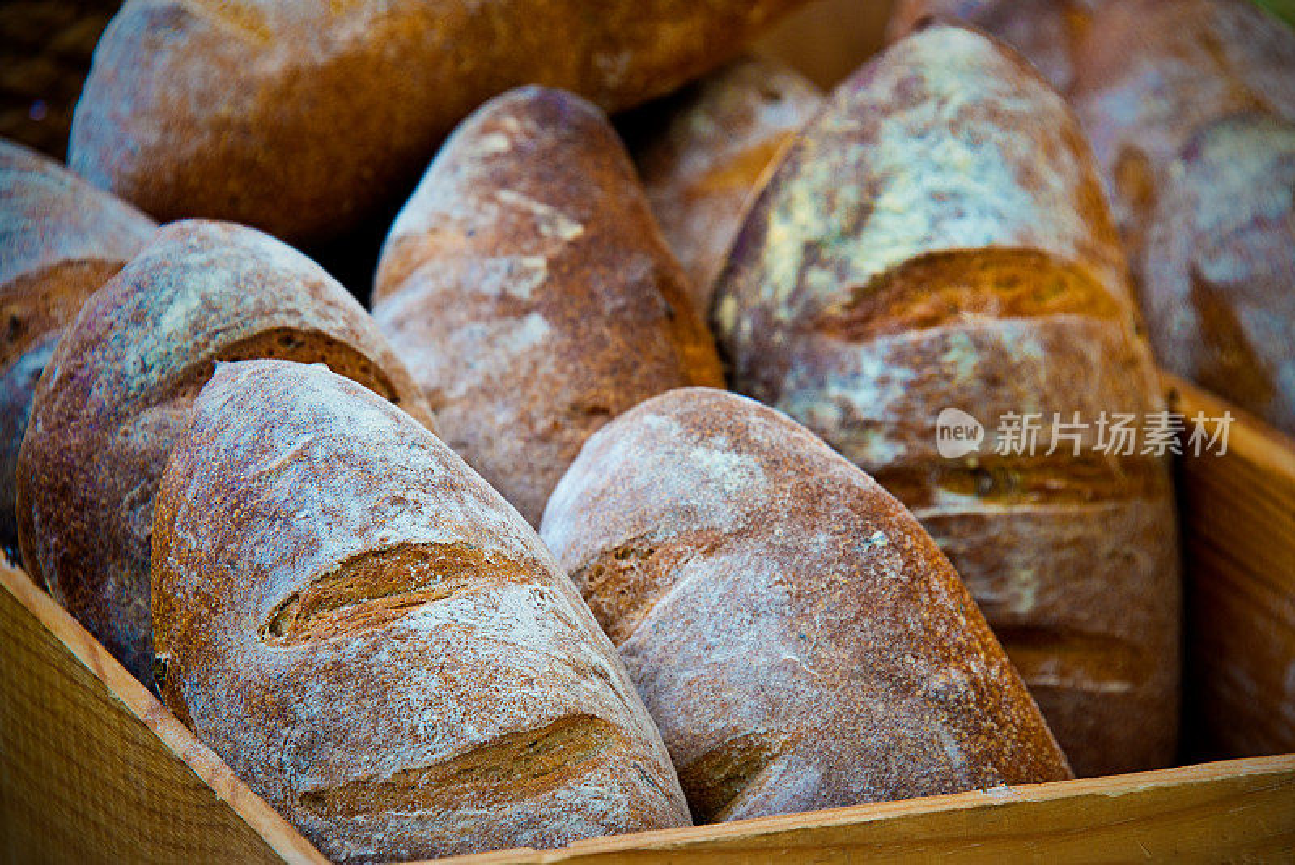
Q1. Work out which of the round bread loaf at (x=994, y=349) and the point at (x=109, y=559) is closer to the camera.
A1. point at (x=109, y=559)

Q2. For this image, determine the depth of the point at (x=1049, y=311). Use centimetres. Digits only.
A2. 57.1

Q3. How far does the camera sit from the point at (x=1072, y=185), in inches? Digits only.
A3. 23.2

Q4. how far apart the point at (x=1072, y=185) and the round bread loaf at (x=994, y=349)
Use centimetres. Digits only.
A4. 7.3

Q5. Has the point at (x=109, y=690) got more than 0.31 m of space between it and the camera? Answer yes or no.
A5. Yes.

